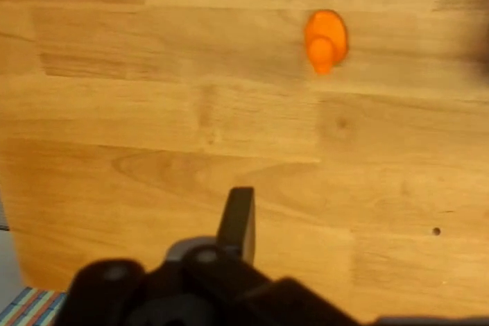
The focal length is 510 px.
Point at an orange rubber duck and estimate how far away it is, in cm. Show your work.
Pixel: (325, 27)
Edge pixels: (326, 10), (326, 73)
Span in the image = 73 - 10 = 63 px
Real span ≈ 5.5 cm
Depth = focal length · real span / span in the image = 510 · 5.5 / 63 = 44.5 cm
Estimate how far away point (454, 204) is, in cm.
51.4
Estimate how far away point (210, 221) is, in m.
0.58
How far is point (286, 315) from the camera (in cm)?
8.8
